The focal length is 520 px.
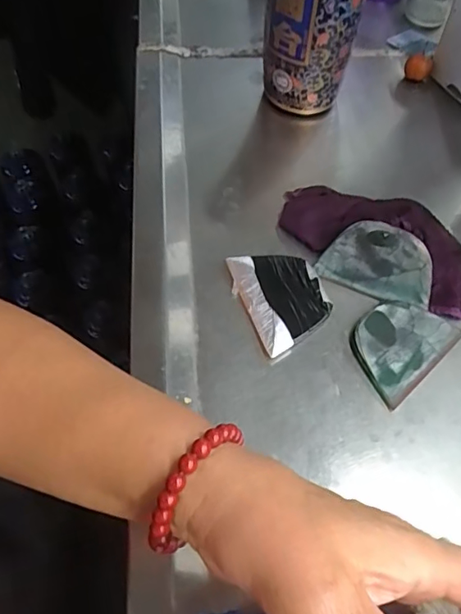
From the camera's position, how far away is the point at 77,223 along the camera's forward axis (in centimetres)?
95.7

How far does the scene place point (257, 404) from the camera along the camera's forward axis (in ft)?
1.134

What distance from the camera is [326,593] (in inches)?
6.65

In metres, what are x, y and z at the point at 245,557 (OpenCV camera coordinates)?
(0.006, 0.087, 0.186)

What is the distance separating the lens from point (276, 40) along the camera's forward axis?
444 mm

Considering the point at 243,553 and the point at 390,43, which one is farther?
the point at 390,43

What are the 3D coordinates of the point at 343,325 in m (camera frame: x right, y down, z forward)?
(0.082, 0.014, 0.374)

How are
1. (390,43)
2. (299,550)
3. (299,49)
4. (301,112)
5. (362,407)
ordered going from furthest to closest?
(390,43) > (301,112) > (299,49) > (362,407) > (299,550)

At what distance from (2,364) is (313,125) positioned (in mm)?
378

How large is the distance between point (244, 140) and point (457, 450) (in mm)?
347

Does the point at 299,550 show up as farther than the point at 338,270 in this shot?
No

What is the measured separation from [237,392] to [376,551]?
171 mm

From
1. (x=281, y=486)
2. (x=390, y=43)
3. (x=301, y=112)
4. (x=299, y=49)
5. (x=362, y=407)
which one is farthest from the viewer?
(x=390, y=43)

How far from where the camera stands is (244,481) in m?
0.201

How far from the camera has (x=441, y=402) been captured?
347 millimetres

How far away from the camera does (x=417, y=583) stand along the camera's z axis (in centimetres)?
18.9

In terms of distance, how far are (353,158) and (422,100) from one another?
0.115m

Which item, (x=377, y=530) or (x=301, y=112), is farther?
(x=301, y=112)

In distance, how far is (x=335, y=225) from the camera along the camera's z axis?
413 millimetres

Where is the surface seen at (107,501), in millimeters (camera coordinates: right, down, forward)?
(-55, 88, 245)

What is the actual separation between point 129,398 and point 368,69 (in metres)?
0.476

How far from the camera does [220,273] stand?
0.410 m

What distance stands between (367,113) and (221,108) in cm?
14.9
